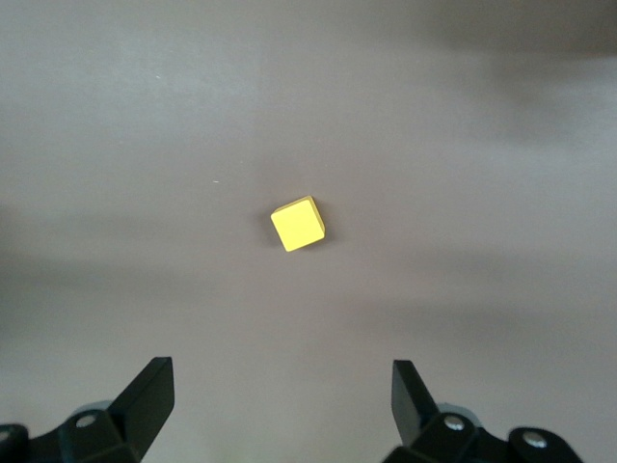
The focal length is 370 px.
Question: I'm wondering whether the yellow block located at (299, 224) is less wide than 4cm.
1: Yes 2: No
Answer: 2

